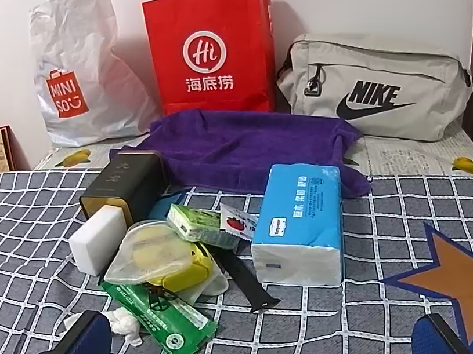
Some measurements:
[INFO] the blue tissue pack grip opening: 8.6cm
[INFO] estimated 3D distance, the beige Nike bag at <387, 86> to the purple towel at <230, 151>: 30.8cm
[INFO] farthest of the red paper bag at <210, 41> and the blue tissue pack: the red paper bag
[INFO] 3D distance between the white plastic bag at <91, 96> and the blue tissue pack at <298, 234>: 50.5cm
